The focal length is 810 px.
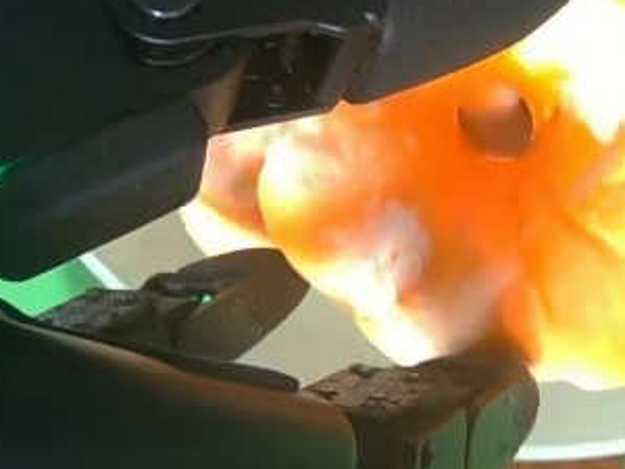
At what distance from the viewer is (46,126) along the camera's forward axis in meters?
0.07

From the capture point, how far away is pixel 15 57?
0.07m

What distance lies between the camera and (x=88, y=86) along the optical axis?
7.6 cm

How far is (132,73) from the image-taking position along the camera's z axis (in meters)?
0.08

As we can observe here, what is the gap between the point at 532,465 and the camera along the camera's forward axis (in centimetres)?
28.6

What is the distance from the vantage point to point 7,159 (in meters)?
0.07

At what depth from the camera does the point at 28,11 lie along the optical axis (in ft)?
0.25
